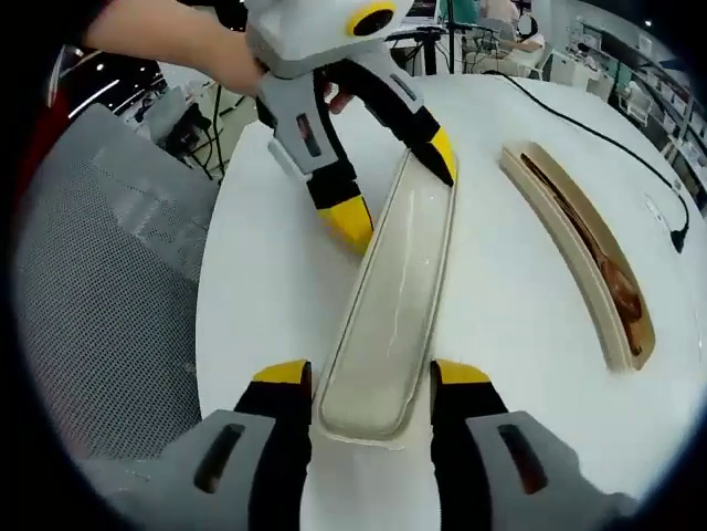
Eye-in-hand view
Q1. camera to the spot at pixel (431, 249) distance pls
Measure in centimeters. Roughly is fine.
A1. 14

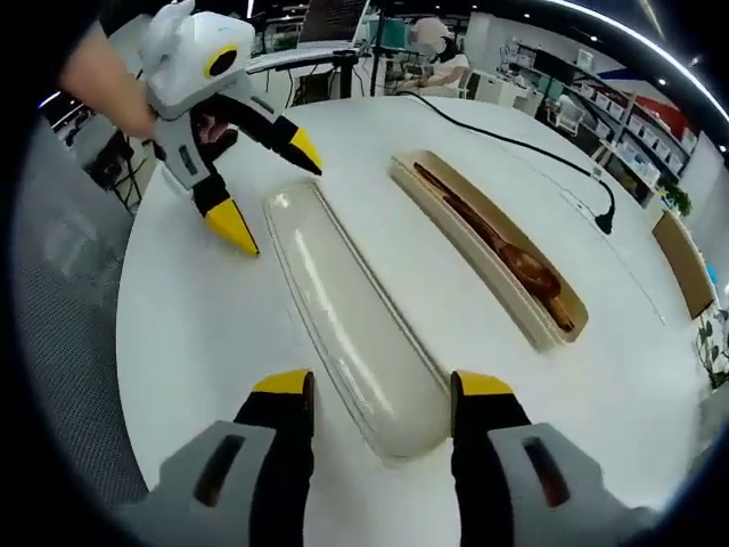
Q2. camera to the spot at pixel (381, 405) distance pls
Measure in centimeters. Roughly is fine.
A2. 12

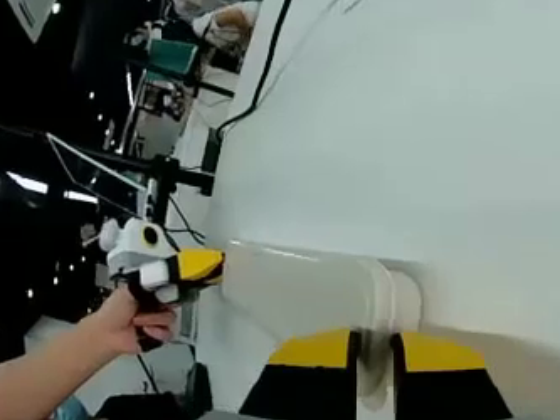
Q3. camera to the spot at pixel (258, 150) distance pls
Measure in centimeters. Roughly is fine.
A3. 41

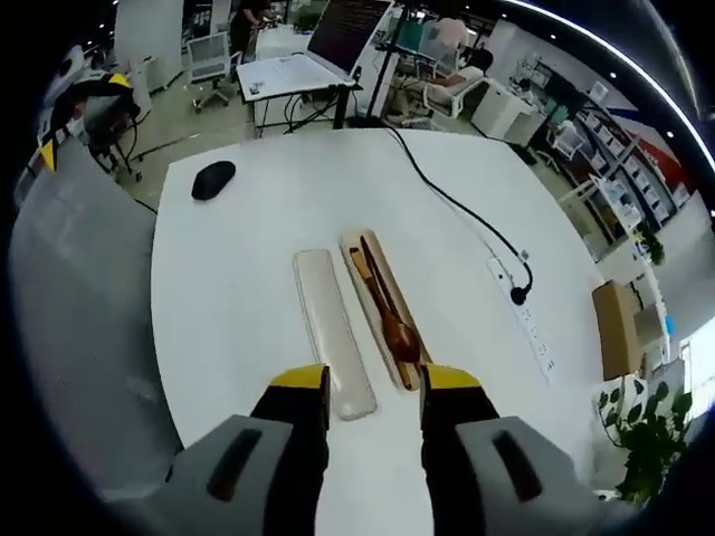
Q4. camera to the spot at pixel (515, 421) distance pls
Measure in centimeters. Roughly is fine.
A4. 5

